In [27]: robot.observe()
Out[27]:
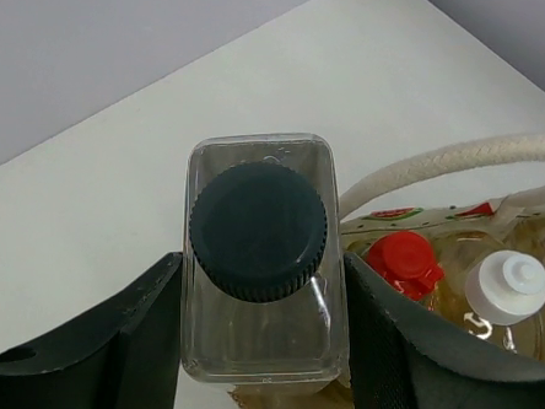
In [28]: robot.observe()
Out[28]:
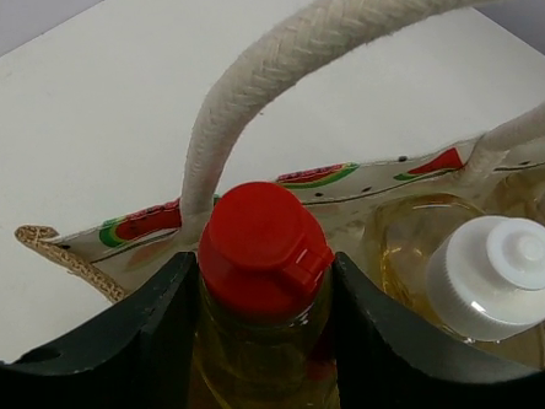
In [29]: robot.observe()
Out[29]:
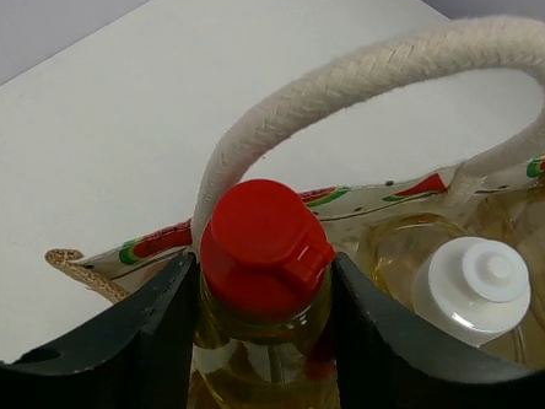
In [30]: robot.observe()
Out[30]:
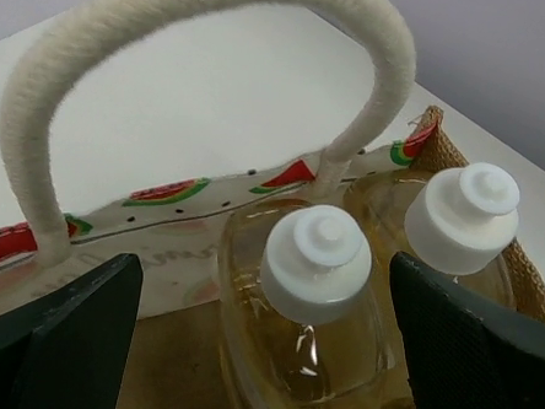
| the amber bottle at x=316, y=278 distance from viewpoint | 0.128 m |
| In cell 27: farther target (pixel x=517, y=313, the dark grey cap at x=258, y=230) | Pixel x=517, y=313 |
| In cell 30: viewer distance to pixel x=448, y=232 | 0.144 m |
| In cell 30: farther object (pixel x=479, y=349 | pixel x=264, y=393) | Pixel x=264, y=393 |
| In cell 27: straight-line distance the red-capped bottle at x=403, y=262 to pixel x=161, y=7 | 0.342 m |
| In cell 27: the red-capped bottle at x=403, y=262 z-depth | 0.214 m |
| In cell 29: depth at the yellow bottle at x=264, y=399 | 0.151 m |
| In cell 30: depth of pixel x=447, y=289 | 0.111 m |
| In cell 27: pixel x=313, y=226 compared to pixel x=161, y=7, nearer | Pixel x=313, y=226 |
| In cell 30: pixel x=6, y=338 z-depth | 0.081 m |
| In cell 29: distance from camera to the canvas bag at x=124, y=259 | 0.176 m |
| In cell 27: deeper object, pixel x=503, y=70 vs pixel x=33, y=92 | Pixel x=503, y=70 |
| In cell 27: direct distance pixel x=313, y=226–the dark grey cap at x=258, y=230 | 0.014 m |
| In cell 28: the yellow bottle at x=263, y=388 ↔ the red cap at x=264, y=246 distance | 0.059 m |
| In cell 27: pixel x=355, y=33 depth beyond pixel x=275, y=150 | 0.388 m |
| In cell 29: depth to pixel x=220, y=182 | 0.122 m |
